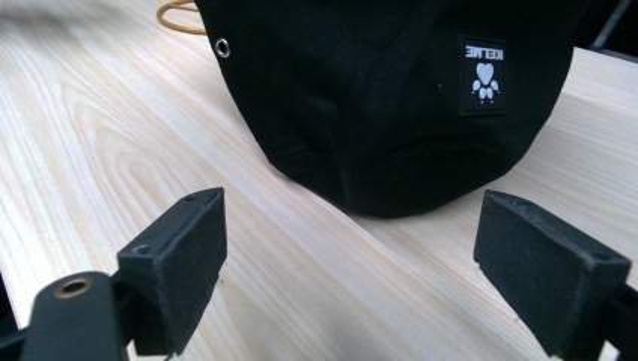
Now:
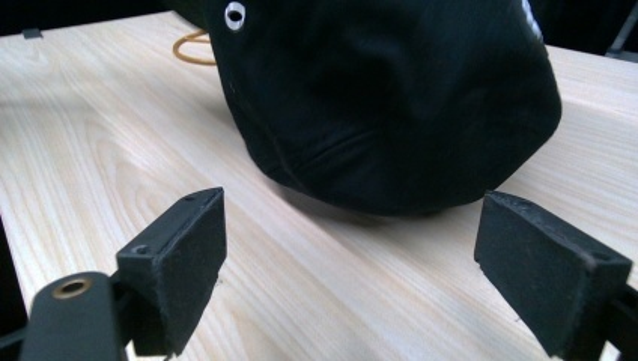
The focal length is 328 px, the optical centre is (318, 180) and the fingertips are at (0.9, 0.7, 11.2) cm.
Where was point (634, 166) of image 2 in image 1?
[627, 161]
